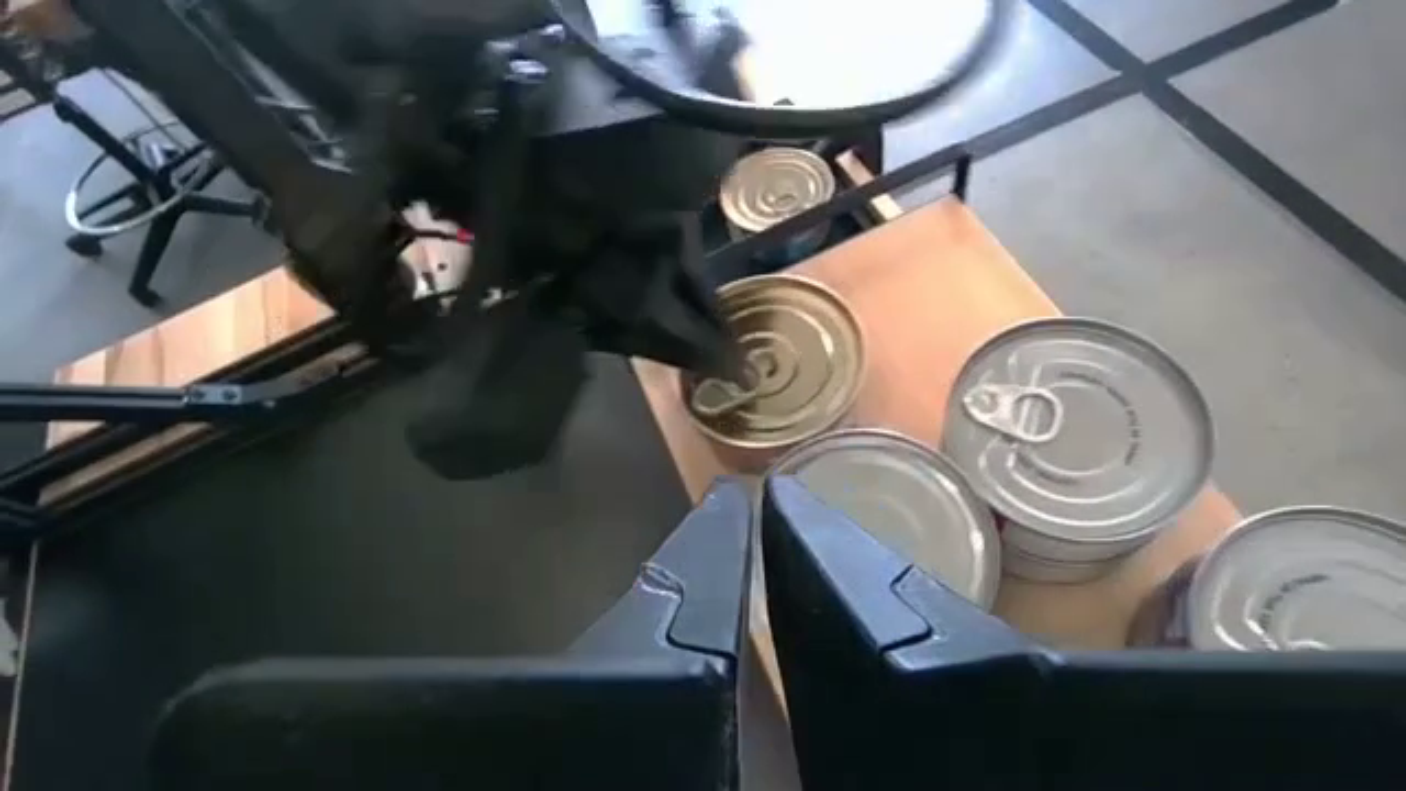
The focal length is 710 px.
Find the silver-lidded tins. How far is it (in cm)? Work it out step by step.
Pixel: (1077, 429)
Endpoints: (1023, 324), (1136, 550)
Apparent span = sqrt((1136 - 1023)^2 + (550 - 324)^2) = 253 px
Physical span ≈ 9.2 cm
Depth = focal length * physical span / apparent span = 710 * 9.2 / 253 = 25.8 cm
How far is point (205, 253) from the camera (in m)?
1.877
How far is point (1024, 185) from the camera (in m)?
1.721
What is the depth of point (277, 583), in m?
0.538
